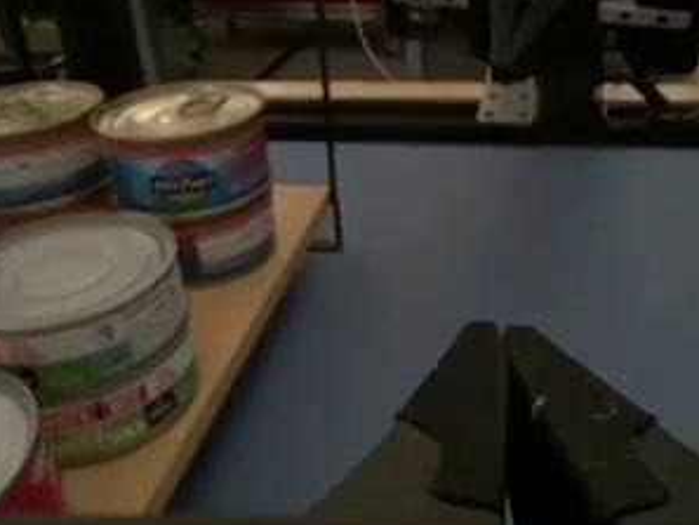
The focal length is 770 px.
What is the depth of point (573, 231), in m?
0.53
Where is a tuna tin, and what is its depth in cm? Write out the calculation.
Position in the image: (180, 130)
Edges: (108, 157), (264, 141)
Size in pixels = √((264 - 108)² + (157 - 141)²) = 157 px
True size ≈ 7.5 cm
Distance = focal length × true size / size in pixels = 770 × 7.5 / 157 = 36.8 cm
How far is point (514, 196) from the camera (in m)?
0.59
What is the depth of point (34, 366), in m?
0.26
